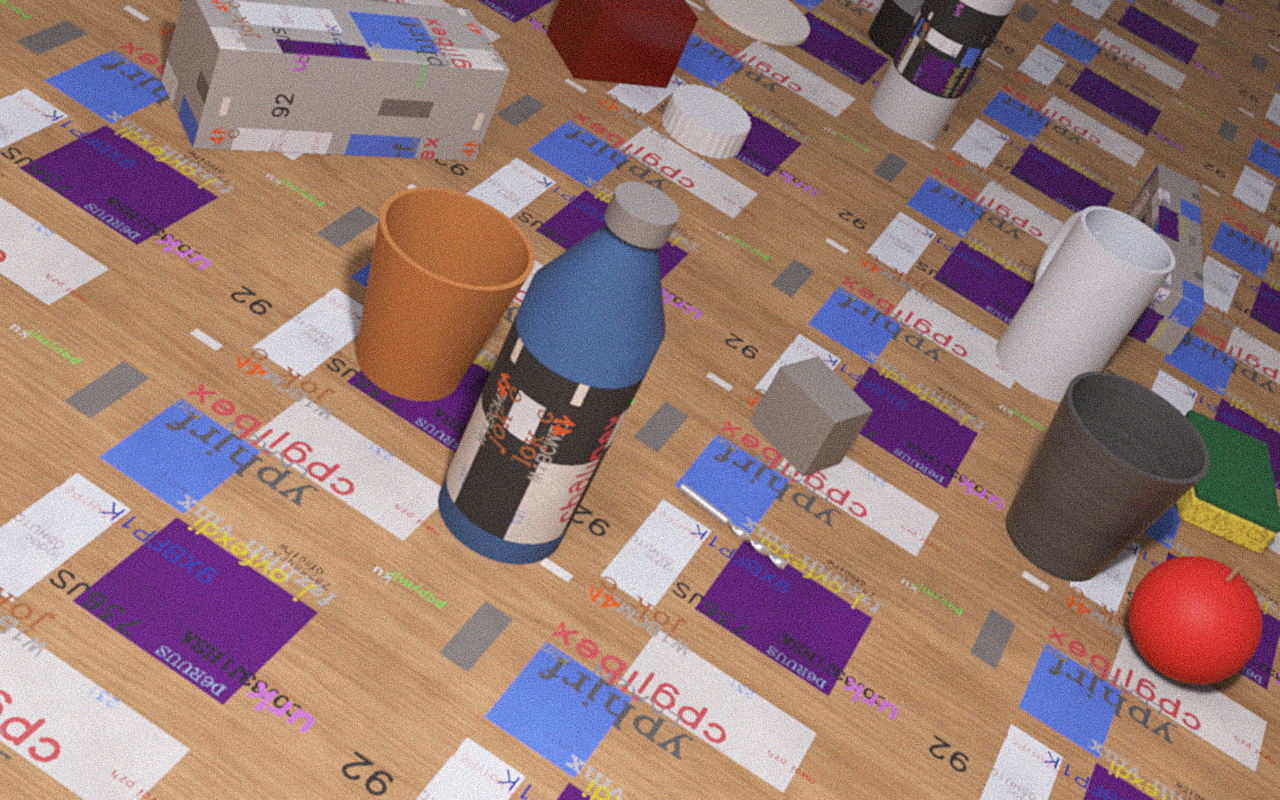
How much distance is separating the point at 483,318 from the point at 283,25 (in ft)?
0.815

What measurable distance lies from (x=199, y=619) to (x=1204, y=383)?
30.63 inches

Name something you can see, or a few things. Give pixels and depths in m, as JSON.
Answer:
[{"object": "bottle", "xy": [561, 385], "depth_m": 0.802}, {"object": "box", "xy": [1181, 231], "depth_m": 1.335}]

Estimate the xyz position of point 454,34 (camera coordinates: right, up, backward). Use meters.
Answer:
(-0.113, 0.222, -1.093)

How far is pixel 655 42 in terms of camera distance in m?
1.261

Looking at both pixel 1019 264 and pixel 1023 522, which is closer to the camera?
pixel 1023 522

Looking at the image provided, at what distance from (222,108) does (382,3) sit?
13.2 centimetres

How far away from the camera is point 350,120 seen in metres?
1.061

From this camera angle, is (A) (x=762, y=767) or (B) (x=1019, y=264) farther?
(B) (x=1019, y=264)

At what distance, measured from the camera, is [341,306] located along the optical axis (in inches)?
38.19

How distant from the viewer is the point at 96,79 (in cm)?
104.0

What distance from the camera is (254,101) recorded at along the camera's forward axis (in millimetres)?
1020

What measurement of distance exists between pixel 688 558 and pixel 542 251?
24.7 cm

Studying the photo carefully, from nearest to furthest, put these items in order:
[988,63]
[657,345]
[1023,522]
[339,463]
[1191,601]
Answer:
[657,345] → [339,463] → [1191,601] → [1023,522] → [988,63]

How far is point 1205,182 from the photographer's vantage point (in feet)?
5.056

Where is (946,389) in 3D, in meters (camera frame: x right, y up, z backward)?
(0.193, 0.007, -1.138)

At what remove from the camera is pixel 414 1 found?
125.2 cm

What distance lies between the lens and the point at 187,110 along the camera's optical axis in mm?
1030
